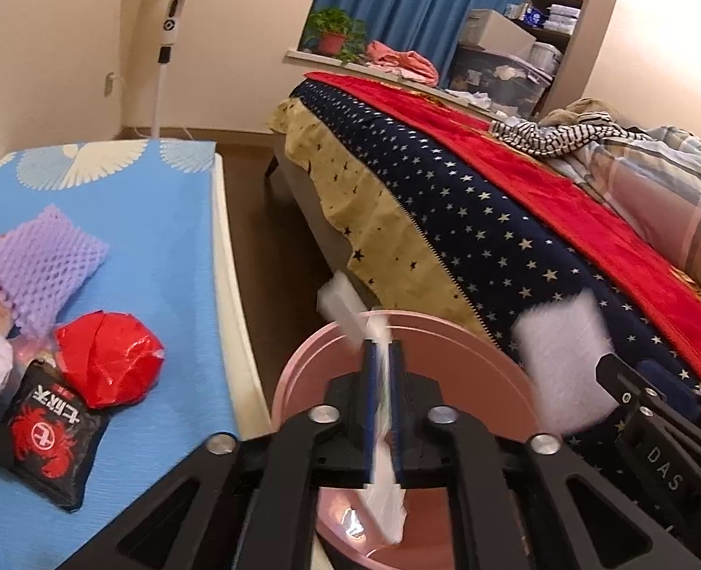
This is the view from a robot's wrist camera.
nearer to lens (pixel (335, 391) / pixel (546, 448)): pixel (546, 448)
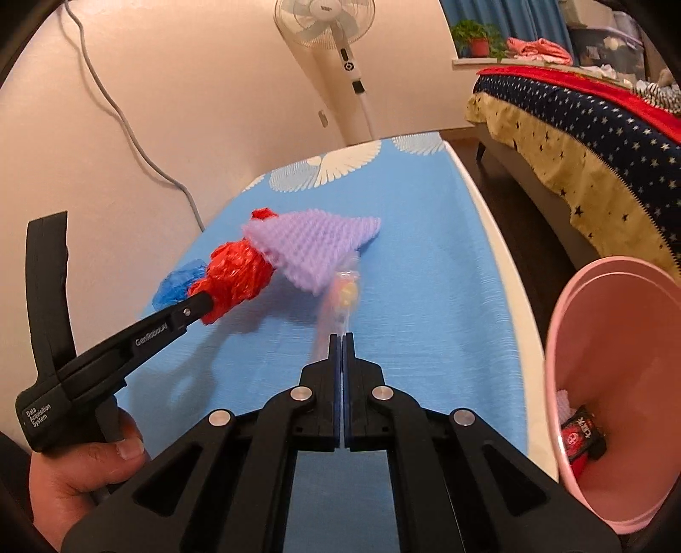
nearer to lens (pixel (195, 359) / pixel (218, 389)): pixel (218, 389)
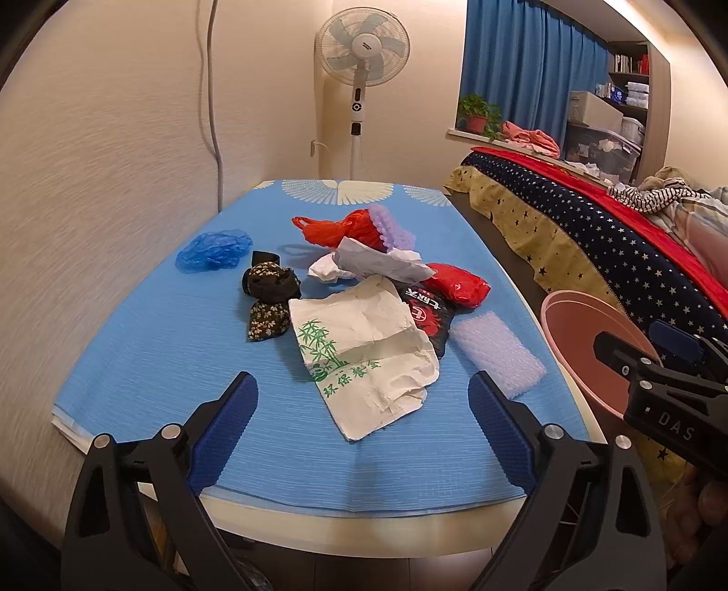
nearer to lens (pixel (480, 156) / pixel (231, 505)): pixel (231, 505)
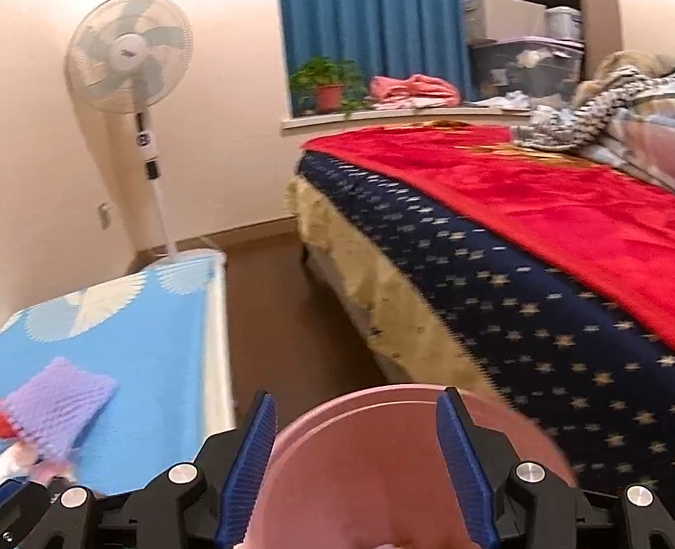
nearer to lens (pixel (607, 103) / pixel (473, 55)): pixel (607, 103)
